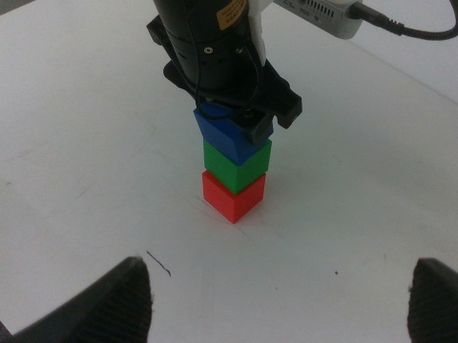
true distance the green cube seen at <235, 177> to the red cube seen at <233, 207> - 5.1 cm.
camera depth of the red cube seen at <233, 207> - 46.7 cm.
